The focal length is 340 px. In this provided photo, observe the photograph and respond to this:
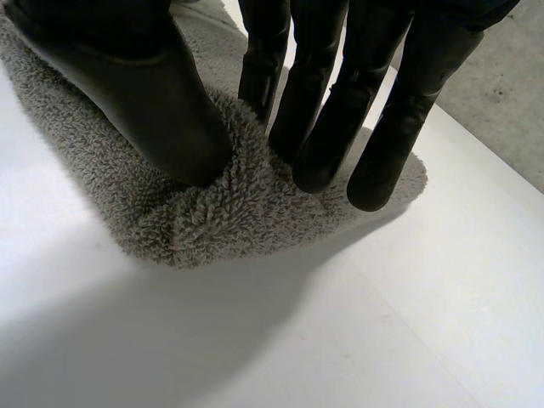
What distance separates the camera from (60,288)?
12.4cm

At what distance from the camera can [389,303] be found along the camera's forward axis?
199mm

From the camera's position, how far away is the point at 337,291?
18.5 centimetres

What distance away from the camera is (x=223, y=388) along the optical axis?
128mm

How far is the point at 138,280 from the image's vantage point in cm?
13.8

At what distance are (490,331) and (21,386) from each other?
264mm

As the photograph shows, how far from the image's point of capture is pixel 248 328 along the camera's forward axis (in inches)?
5.77

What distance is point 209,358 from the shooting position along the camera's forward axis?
0.433ft

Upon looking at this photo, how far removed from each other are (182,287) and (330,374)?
0.08m

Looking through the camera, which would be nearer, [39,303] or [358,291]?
[39,303]

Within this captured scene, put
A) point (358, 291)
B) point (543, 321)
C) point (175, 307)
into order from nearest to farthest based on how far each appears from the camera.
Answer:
point (175, 307) < point (358, 291) < point (543, 321)

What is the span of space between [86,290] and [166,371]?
0.04 m

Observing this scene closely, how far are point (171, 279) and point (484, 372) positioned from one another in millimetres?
193

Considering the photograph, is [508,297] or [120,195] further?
[508,297]

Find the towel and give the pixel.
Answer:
(213,221)

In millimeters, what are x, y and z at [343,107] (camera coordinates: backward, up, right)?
(-117, 33, 26)

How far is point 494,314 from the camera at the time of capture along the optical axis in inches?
9.61

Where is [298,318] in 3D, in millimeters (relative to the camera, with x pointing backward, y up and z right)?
(-162, -57, 14)
